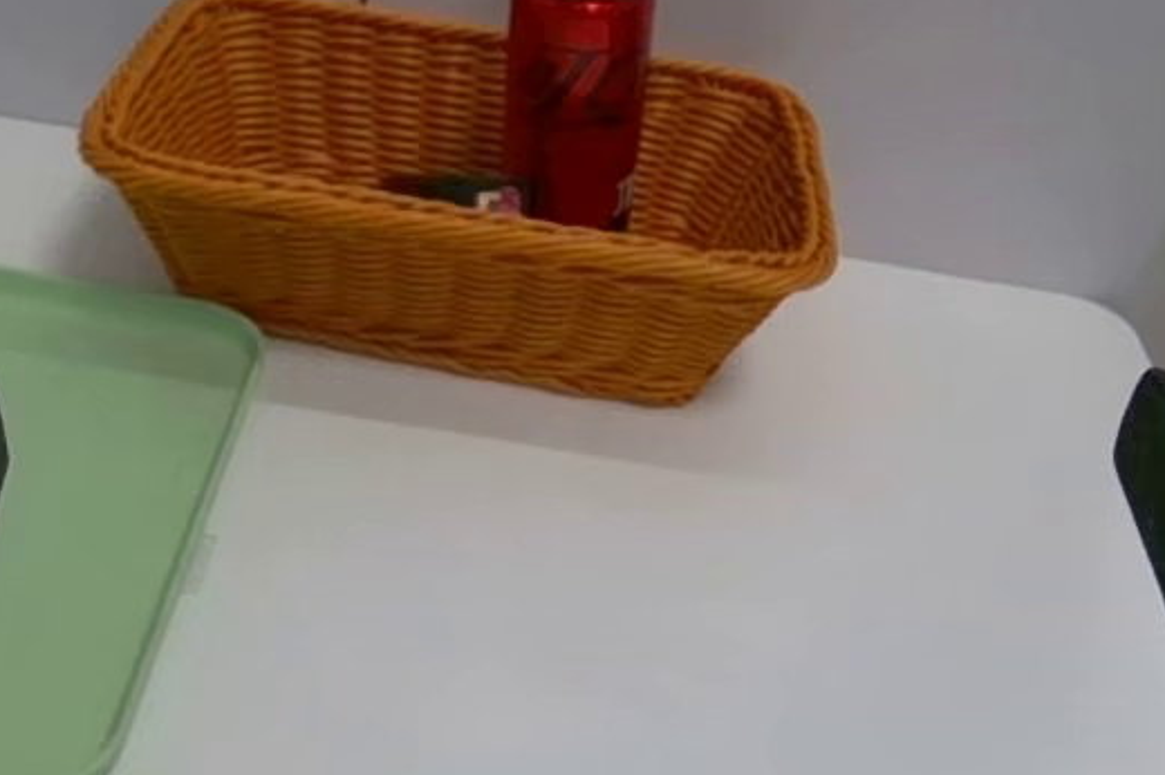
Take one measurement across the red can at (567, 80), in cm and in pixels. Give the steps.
Physical span ≈ 5.3 cm
Opposite edges: (508, 75), (644, 88)
Apparent span = √((644 - 508)² + (88 - 75)²) = 137 px
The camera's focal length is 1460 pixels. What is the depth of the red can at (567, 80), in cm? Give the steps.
Depth = focal length × physical span / apparent span = 1460 × 5.3 / 137 = 56.5 cm
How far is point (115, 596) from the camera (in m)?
0.476
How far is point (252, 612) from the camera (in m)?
0.481
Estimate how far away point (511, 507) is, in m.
0.546
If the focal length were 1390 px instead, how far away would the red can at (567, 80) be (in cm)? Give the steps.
Depth = focal length × physical span / apparent span = 1390 × 5.3 / 137 = 53.8 cm
